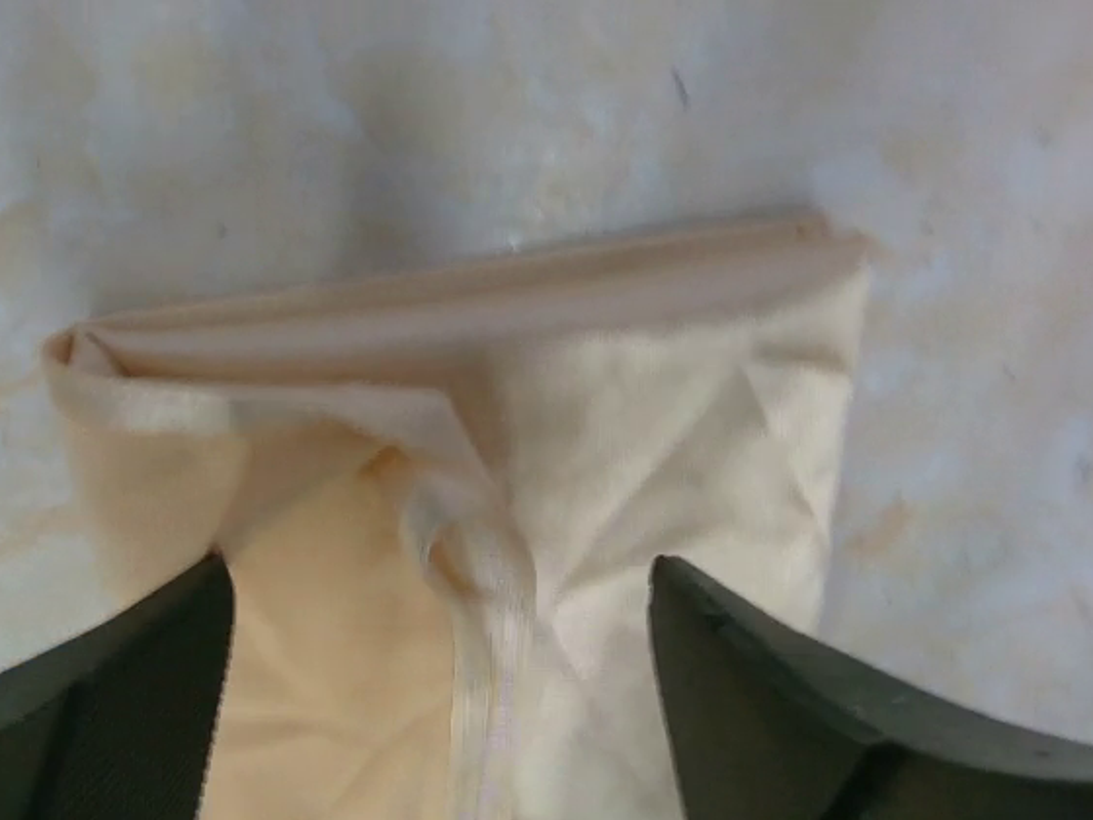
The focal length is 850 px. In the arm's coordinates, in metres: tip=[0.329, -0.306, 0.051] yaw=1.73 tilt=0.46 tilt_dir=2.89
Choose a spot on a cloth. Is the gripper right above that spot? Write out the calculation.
Cloth: at (442, 440)
Where the gripper would land: (424, 530)
Error right in the image ≈ 0.004 m
Error up in the image ≈ 0.018 m
Image right, in the arm's axes = (cos(yaw), sin(yaw)) = (cos(1.73), sin(1.73)) = (-0.159, 0.987)
Image up, in the arm's axes = (-sin(yaw), cos(yaw)) = (-0.987, -0.159)
Move = error right × image right + error up × image up = 0.004 × (-0.159, 0.987) + 0.018 × (-0.987, -0.159) = (-0.018, 0.001) m
New position = tip + move = (0.329, -0.306) + (-0.018, 0.001) = (0.311, -0.305) m
Length of the move = √((-0.018)² + 0.001²) = 0.018 m
Lined up (within 0.02 m)? 0.018 < 0.02, so yes
